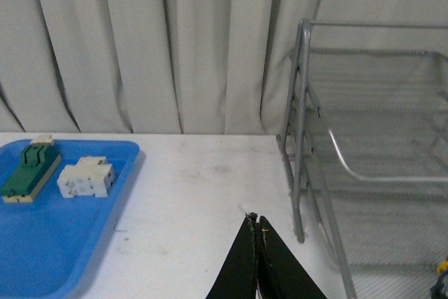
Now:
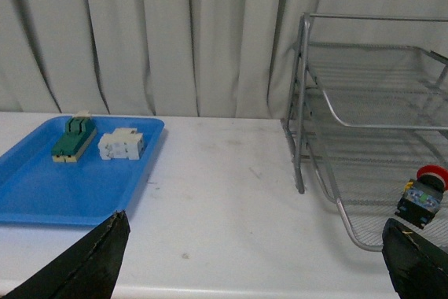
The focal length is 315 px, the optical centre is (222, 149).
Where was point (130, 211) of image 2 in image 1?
[88, 276]
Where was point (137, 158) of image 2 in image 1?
[105, 195]
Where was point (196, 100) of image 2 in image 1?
[178, 116]
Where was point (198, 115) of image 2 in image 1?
[181, 132]
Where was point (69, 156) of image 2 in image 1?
[23, 196]
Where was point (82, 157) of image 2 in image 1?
[40, 195]
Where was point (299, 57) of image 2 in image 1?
[298, 71]
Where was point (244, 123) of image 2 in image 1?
[234, 141]
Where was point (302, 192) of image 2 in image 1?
[301, 240]
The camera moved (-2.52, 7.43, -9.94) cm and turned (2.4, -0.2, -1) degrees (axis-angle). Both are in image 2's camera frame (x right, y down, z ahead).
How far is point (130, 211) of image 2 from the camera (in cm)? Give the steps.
In image 1: (88, 276)
Lens distortion: small
Corrected for the turn = (88, 276) rotated by (-2.4, 0.2, 1) degrees = (85, 289)
Shift in y = 289 − 211 = 78 px
Pixels from centre = 289 − 149 = 140 px
Depth = (focal length × move down − pixels from centre × move ahead) ÷ shift = (315 × 7.43 − 140 × (-9.94)) ÷ 78 = (2340.45 − (-1391.6)) ÷ 78 = 3732.05 ÷ 78 = 47.8 cm
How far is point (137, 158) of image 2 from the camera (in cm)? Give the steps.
In image 1: (105, 195)
Lens distortion: small
Corrected for the turn = (105, 195) rotated by (-2.4, 0.2, 1) degrees = (105, 206)
Shift in y = 206 − 158 = 48 px
Pixels from centre = 206 − 149 = 57 px
Depth = (focal length × move down − pixels from centre × move ahead) ÷ shift = (315 × 7.43 − 57 × (-9.94)) ÷ 48 = (2340.45 − (-566.58)) ÷ 48 = 2907.03 ÷ 48 = 60.6 cm
